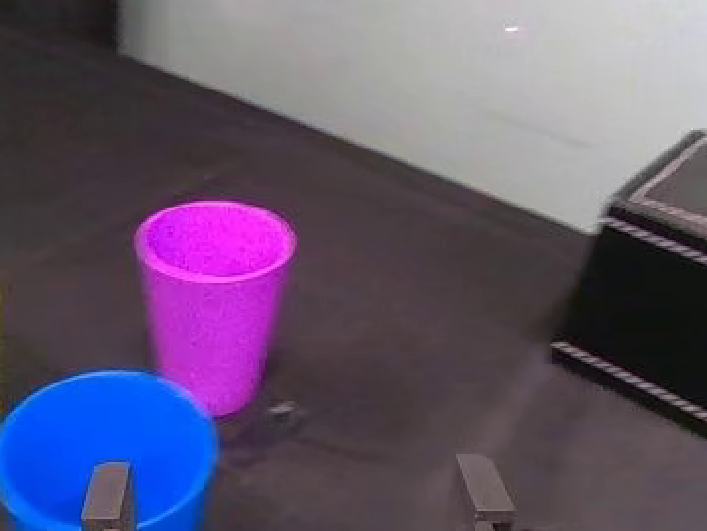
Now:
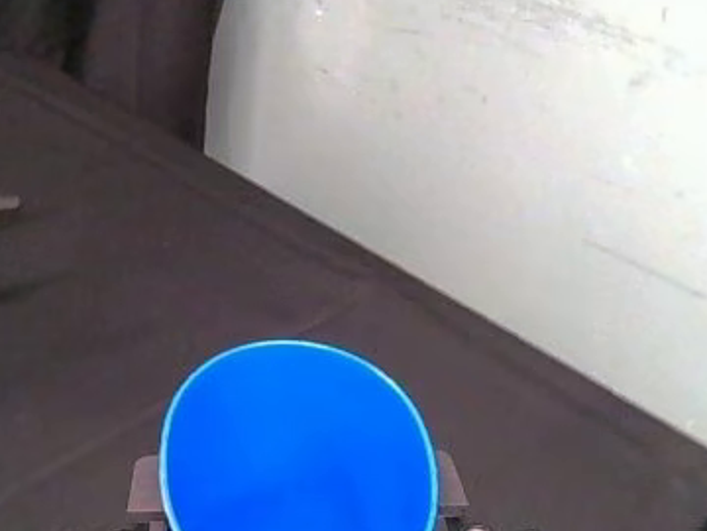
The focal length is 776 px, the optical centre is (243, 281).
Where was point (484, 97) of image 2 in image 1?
out of view
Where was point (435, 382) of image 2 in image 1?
[342, 201]
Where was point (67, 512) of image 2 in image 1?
[11, 306]
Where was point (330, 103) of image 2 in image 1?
[241, 17]
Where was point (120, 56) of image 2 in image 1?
out of view
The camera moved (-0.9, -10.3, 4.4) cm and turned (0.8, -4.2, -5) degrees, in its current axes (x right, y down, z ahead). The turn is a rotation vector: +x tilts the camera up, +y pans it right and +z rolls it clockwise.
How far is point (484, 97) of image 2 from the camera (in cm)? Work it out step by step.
Same point in image 1: out of view, so can't triangulate
Depth by eye: about 78.5 cm
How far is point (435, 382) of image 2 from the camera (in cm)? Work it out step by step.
Same point in image 1: (342, 201)
Lens distortion: small
With the camera's turn undone = (342, 201) rotated by (-0.8, 4.2, 5) degrees = (406, 223)
Shift in y = 223 - 382 = -159 px
Pixels from centre = 223 - 281 = -58 px
Depth = (focal length * move down - pixels from centre * move ahead) / shift = (776 * (-10.3) - (-58) * 4.4) / (-159) = (-7992.8 - (-255.2)) / (-159) = -7737.6 / (-159) = 48.7 cm
